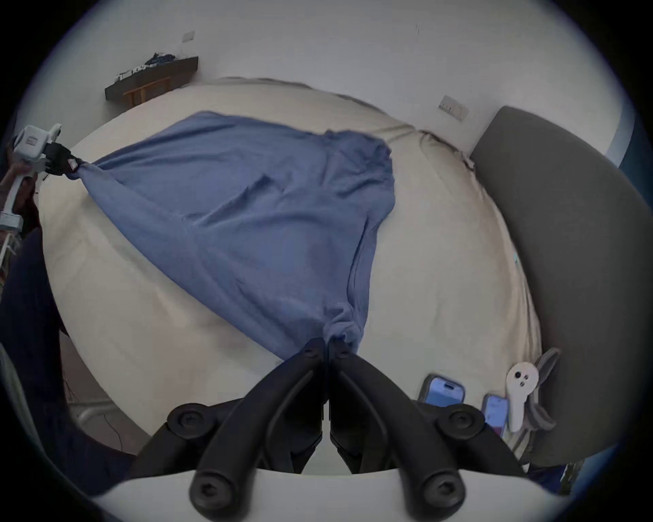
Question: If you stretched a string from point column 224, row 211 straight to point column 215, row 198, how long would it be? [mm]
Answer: approx 36 millimeters

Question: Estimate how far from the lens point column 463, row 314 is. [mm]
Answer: Somewhere near 259 millimeters.

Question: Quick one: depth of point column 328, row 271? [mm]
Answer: The camera is 223 millimeters from point column 328, row 271.

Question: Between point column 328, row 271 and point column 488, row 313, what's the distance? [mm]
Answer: They're about 321 millimeters apart.

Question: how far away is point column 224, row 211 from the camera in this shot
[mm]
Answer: 223 millimeters, roughly.

